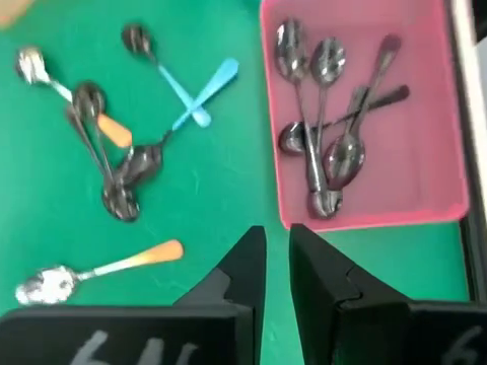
TCP centering move for the spoon handle at (166, 252) (mm): left 103, down 167
the pink tray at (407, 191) left/right of gripper: right
the orange handle at (112, 128) side relative to gripper (left/right): left
